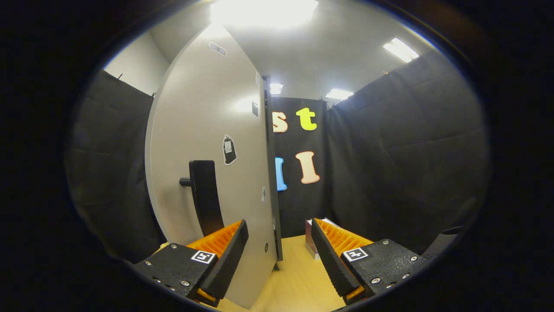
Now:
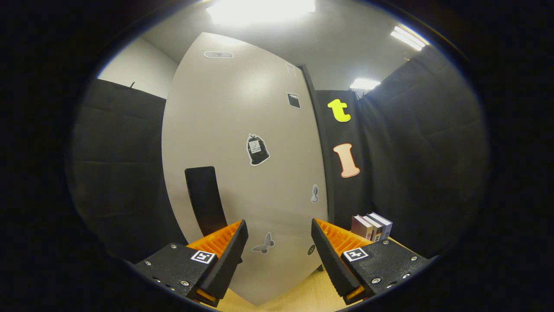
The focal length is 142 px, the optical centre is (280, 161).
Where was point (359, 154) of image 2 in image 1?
[321, 161]
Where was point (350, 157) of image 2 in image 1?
[311, 165]
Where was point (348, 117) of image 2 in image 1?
[314, 126]
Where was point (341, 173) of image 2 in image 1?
[301, 179]
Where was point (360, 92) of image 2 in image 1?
[331, 102]
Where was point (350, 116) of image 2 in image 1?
[316, 125]
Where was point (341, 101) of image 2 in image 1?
[310, 110]
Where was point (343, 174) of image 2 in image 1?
[303, 180]
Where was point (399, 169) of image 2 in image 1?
[358, 178]
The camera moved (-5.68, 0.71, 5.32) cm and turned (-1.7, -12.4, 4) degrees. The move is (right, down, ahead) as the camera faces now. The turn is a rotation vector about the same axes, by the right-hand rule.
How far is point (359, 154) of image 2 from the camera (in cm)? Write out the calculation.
Same point in image 1: (321, 161)
Lens distortion: too large to triangulate
Depth ~ 107.1 cm
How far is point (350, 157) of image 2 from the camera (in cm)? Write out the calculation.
Same point in image 1: (311, 165)
Lens distortion: too large to triangulate
Depth ~ 107.5 cm
